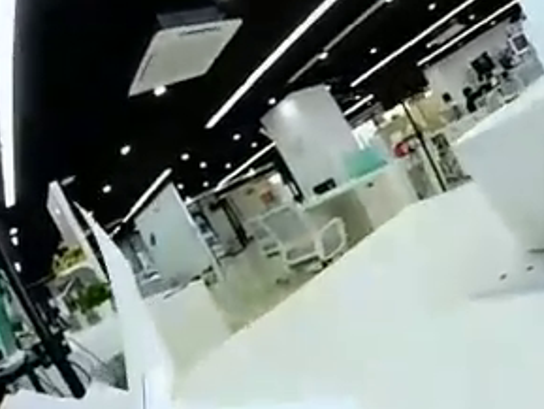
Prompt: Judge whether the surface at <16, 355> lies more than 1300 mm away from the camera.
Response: No.

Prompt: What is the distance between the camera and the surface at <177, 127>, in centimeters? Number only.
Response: 522.9

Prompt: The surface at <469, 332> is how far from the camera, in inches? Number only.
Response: 12.3

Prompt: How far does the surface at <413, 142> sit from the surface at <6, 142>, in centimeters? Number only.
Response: 398.7

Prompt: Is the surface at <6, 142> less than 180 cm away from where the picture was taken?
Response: No.

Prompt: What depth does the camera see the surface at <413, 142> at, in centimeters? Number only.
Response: 409.9

